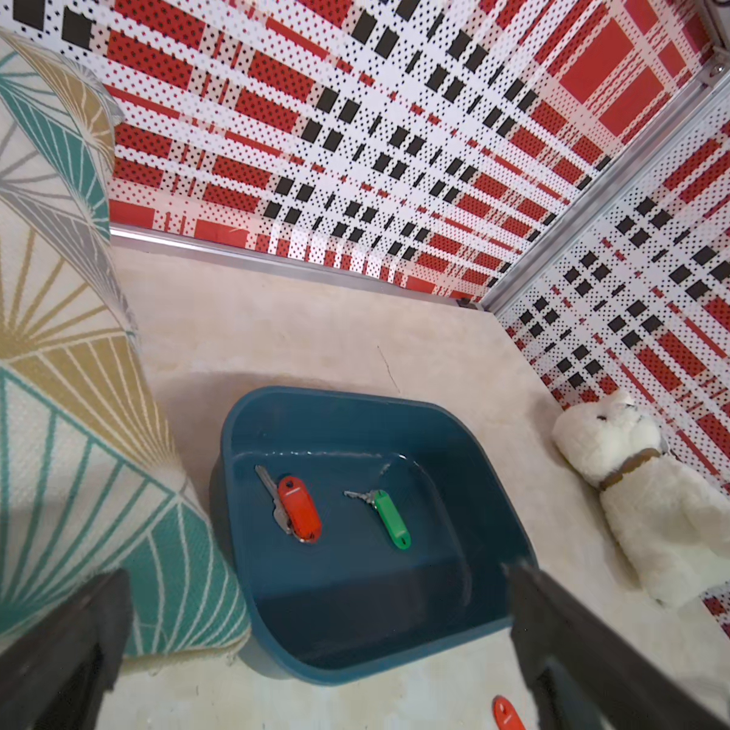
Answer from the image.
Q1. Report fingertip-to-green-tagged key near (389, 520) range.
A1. around 0.270 meters

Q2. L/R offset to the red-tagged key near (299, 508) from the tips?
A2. left 0.013 meters

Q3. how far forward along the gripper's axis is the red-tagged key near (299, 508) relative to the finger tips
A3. around 0.166 meters

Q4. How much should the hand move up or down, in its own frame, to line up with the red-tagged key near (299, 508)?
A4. down 0.144 meters

